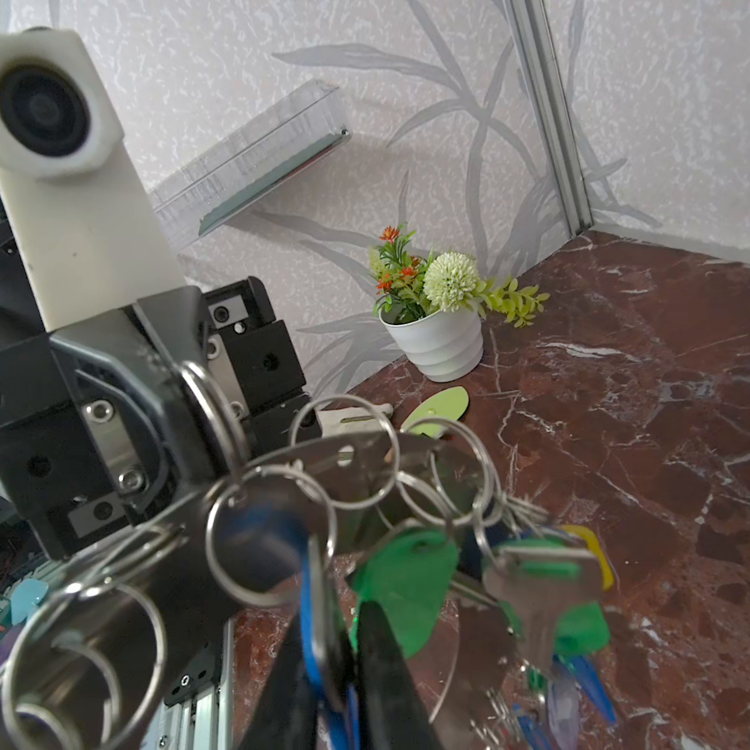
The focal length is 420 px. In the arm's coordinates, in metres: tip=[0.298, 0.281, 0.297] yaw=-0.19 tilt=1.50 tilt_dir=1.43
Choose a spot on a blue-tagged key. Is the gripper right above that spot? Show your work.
Blue-tagged key: pixel (314, 623)
Where the gripper would land: (327, 619)
Error right in the image ≈ 0.009 m, ignoring height (the point only appears left of the landing spot because of the viewpoint)
Error up in the image ≈ -0.014 m
Image right, in the arm's axes = (cos(yaw), sin(yaw)) = (cos(-0.19), sin(-0.19)) = (0.982, -0.189)
Image up, in the arm's axes = (-sin(yaw), cos(yaw)) = (0.189, 0.982)
Move = error right * image right + error up * image up = 0.009 * (0.982, -0.189) + (-0.014) * (0.189, 0.982) = (0.006, -0.015) m
New position = tip + move = (0.298, 0.281) + (0.006, -0.015) = (0.304, 0.266) m
Length of the move = sqrt(0.006^2 + (-0.015)^2) = 0.016 m
Lined up (within 0.02 m)? 0.016 < 0.02, so yes
